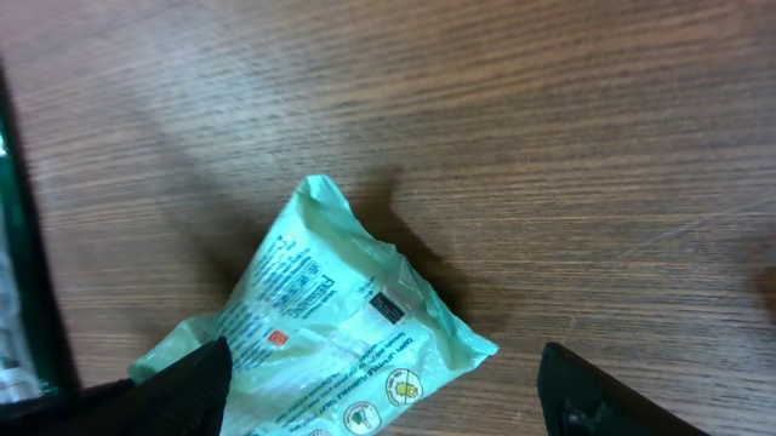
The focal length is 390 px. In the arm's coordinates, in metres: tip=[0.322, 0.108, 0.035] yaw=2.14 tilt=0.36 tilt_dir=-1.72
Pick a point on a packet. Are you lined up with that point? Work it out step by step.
Packet: pixel (352, 343)
Going straight down, the gripper lands at: (407, 317)
Offset right in the picture ≈ -0.017 m
Offset up in the picture ≈ -0.009 m
Picture right, in the arm's axes = (cos(yaw), sin(yaw)) = (cos(2.14), sin(2.14)) = (-0.539, 0.842)
Picture up, in the arm's axes = (-sin(yaw), cos(yaw)) = (-0.842, -0.539)
Move = offset right * picture right + offset up * picture up = -0.017 * (-0.539, 0.842) + (-0.009) * (-0.842, -0.539) = (0.017, -0.009) m
Goal = tip + move = (0.322, 0.108) + (0.017, -0.009) = (0.339, 0.099) m
Distance to move = sqrt(0.017^2 + (-0.009)^2) = 0.019 m
Lined up (within 0.02 m)? 0.019 < 0.02, so yes
